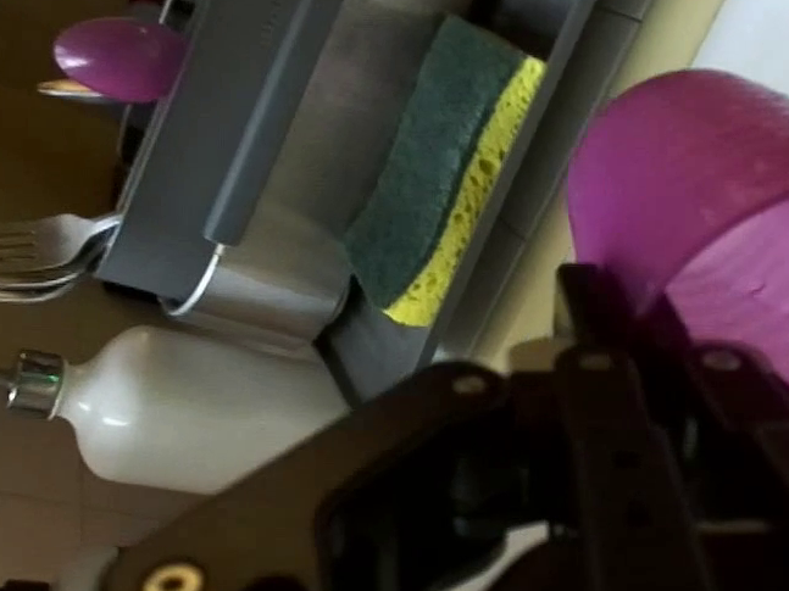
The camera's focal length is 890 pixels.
**If this image were projected onto a see-through screen, is the purple cup on the left or right for viewers behind the screen?**
left

**Someone sees this photo reflected in a mirror. Which half, left or right, should they look at to find the purple cup?**
left

**For someone being photographed and looking back at this camera, is the white soap bottle at (200, 408) on their left or right?**
right

**After mirroring the image top-to-bottom, which would appear higher, the purple cup or the white soap bottle at (200, 408)?**
the white soap bottle

**If the white soap bottle at (200, 408) is dragged toward the green-yellow sponge, which side of the white soap bottle at (200, 408) trails, left or right?**
left

